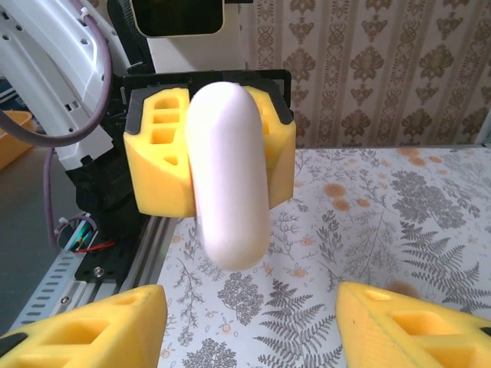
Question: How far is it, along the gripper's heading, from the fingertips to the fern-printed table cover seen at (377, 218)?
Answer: 34.4 cm

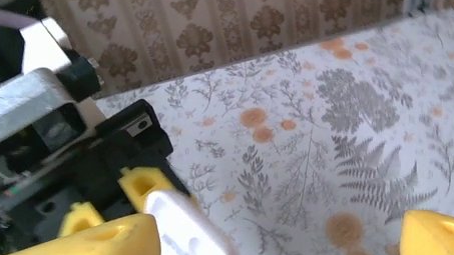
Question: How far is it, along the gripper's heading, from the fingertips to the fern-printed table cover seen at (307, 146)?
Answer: 36.6 cm

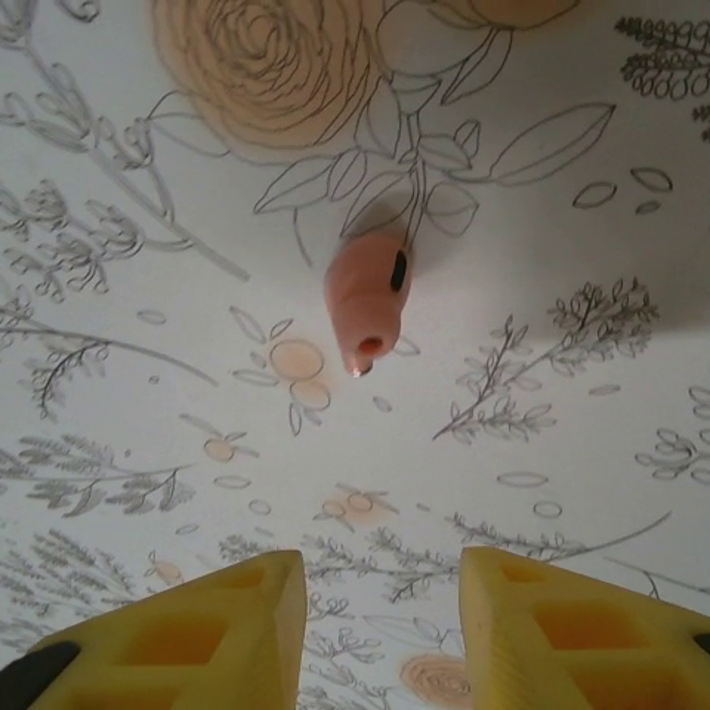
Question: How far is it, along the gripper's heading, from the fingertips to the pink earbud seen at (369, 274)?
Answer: 2.8 cm

